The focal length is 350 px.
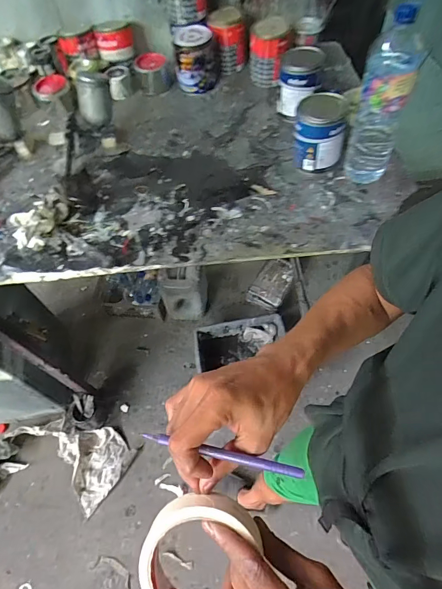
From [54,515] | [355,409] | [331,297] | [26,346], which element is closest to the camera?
[331,297]

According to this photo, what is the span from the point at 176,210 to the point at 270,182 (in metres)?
0.23

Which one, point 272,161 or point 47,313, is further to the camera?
point 47,313

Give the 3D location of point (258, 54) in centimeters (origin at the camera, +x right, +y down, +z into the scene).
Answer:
(10.4, -65.6, 96.6)

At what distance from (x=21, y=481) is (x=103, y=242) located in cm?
116.9

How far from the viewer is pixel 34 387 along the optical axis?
1.27 meters

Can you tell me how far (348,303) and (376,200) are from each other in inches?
18.46

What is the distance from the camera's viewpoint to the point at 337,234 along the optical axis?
72.5 cm

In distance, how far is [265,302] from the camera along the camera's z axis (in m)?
1.64

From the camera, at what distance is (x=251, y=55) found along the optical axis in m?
1.00

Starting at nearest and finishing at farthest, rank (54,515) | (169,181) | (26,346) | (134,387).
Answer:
(169,181) < (26,346) < (54,515) < (134,387)

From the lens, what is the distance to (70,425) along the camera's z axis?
4.686 ft

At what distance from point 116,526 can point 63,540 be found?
194 mm

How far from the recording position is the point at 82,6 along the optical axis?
3.382 ft

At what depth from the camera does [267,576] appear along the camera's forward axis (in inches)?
9.34

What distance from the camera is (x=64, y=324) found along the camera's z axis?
161.1 cm

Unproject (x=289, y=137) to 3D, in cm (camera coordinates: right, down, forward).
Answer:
(17.4, -40.0, 90.0)

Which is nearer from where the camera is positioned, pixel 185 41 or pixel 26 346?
pixel 185 41

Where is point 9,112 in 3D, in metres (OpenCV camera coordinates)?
(-0.505, -0.433, 0.842)

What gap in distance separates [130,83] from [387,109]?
746 millimetres

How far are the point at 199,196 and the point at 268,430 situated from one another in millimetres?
644

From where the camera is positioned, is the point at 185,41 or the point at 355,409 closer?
the point at 355,409

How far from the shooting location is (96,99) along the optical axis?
2.818 feet
